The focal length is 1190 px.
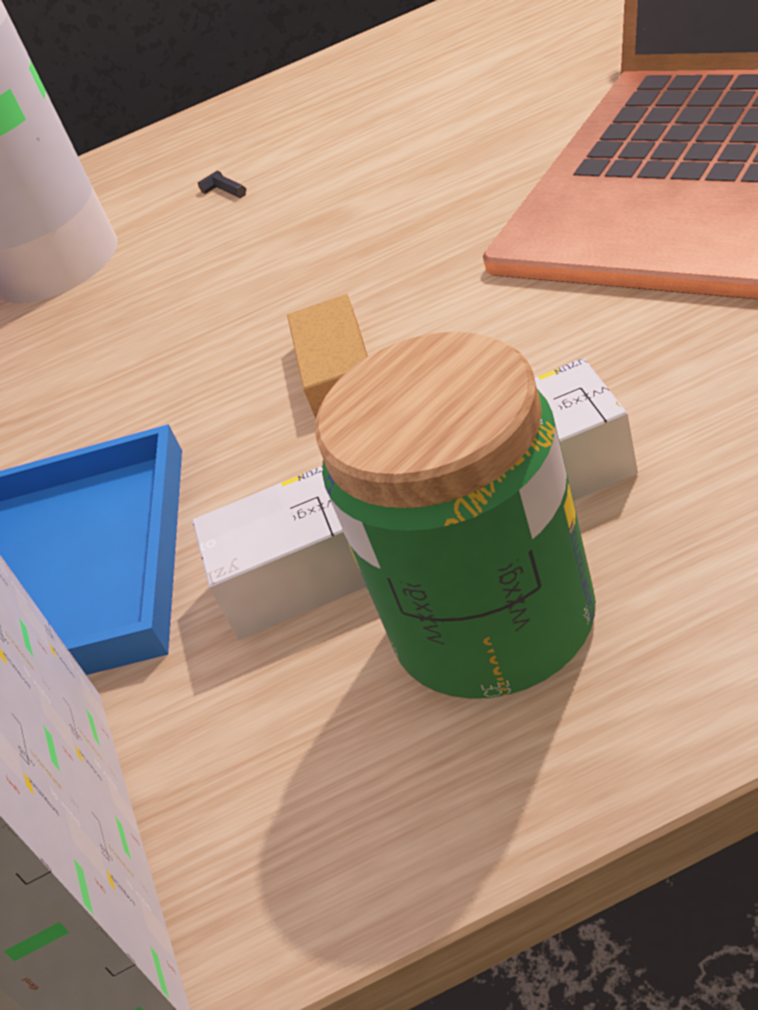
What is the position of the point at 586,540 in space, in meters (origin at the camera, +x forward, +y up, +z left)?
(0.486, -0.014, -0.085)

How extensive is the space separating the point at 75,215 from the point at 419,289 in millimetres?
240

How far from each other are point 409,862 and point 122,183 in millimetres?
604

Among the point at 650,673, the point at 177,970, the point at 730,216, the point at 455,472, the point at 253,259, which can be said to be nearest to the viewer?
the point at 455,472

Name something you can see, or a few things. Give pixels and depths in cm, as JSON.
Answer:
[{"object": "box", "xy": [325, 345], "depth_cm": 60.1}, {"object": "hex key", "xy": [222, 184], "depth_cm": 79.5}]

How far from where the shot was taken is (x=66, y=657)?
0.468m

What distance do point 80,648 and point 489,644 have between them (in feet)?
0.602

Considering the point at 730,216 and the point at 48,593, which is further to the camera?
the point at 730,216

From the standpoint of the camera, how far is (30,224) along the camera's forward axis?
729 mm

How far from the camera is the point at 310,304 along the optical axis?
0.672 meters

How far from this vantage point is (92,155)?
907 mm

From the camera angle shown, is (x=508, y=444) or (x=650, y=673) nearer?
(x=508, y=444)

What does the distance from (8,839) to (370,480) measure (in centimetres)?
14.8

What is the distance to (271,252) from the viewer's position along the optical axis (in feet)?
2.378

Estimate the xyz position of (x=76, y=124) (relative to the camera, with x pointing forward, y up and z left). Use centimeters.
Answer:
(102.3, 32.6, 25.9)

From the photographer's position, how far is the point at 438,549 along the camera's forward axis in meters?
0.382

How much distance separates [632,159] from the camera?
66.4cm

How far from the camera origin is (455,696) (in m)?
0.440
